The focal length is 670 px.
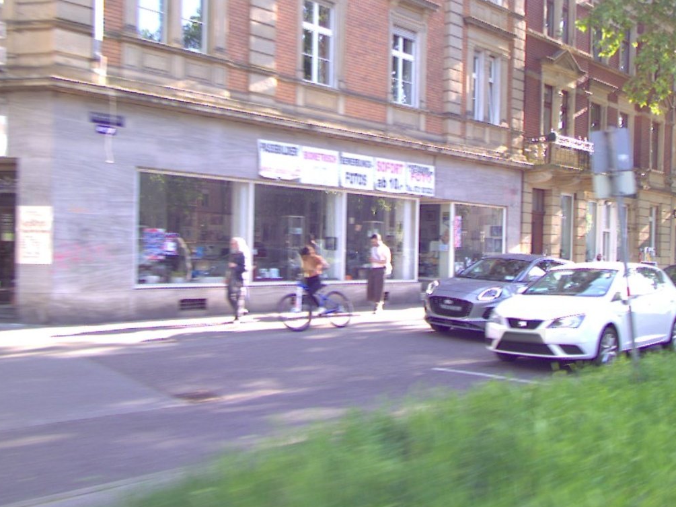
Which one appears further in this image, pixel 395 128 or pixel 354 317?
pixel 395 128

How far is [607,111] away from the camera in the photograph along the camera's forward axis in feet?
90.0

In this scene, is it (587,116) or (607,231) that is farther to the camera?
(607,231)

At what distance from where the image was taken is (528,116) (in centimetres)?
2217

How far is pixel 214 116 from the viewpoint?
1400 cm

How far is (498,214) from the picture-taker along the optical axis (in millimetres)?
21772

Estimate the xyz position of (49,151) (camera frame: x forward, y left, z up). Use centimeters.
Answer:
(1182, 515, 175)

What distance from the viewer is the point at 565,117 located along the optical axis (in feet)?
80.2

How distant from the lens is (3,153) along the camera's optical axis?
12.0 m

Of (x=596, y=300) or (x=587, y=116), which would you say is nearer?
(x=596, y=300)

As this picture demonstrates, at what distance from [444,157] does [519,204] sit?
3.96 metres

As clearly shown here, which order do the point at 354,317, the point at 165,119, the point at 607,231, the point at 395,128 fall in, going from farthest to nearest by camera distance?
1. the point at 607,231
2. the point at 395,128
3. the point at 354,317
4. the point at 165,119

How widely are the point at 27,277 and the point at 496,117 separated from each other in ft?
48.4

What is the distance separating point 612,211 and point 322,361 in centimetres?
2135

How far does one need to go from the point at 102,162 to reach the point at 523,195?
1416cm

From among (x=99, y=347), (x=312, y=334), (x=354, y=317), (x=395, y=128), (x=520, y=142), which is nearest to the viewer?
(x=99, y=347)

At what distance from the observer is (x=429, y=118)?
1894 cm

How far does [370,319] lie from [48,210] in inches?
260

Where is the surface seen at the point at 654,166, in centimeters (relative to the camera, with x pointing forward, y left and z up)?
(2848, -1337, 353)

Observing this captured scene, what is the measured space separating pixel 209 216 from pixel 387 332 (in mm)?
9533

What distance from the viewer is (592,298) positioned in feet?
29.4

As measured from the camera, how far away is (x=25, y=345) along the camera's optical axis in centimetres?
995

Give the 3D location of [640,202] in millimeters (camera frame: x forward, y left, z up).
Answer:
(27967, -12542, 2056)
